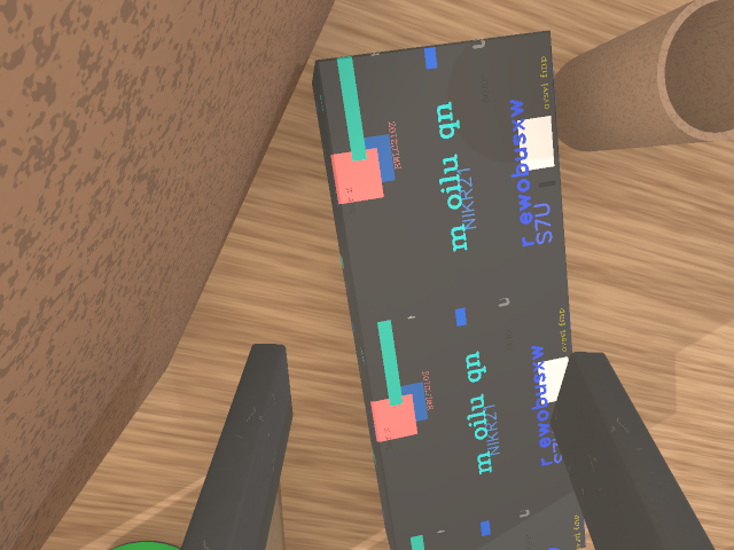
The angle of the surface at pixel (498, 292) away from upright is 90 deg.
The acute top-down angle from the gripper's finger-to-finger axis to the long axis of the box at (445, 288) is 80 deg.
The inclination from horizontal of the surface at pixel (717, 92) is 89 deg.
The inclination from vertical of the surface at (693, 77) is 1 deg.
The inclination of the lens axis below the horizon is 77 deg.
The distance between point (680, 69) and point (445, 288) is 0.11 meters.
